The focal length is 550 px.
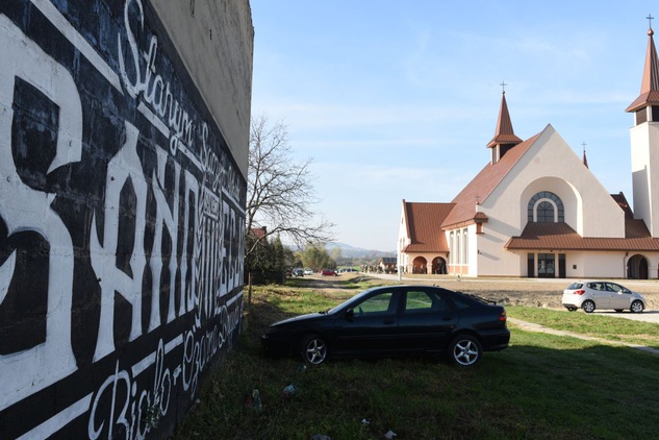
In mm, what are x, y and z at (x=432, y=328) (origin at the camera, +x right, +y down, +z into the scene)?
(1801, 1900, 9729)

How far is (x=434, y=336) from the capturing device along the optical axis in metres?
9.70

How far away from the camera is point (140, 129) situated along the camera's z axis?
12.3 feet

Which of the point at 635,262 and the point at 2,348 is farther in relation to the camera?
the point at 635,262

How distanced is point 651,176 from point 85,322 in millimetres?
63001

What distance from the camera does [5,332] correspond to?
2.04 metres

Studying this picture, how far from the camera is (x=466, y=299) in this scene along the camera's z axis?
1012 cm

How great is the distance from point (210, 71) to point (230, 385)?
4.12 m

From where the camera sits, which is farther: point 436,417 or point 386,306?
point 386,306

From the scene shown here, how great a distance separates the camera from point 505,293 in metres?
32.3

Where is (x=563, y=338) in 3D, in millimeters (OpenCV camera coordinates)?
(6084, 3067, 14498)

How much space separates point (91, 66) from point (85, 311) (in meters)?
1.25

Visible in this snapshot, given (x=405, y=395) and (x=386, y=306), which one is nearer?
(x=405, y=395)

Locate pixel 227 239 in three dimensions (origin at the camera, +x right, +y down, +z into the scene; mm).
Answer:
(-1760, 330, 9515)

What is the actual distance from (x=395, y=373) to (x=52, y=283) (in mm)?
6977

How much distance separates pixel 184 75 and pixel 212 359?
403 cm

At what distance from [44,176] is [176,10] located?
3198mm

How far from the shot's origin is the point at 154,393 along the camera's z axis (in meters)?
4.36

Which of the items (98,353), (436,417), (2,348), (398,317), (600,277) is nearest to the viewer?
(2,348)

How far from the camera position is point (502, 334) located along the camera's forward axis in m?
9.82

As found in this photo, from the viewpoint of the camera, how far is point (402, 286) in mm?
10656

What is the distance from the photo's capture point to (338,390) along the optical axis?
709 cm

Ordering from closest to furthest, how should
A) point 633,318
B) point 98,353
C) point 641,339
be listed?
point 98,353
point 641,339
point 633,318
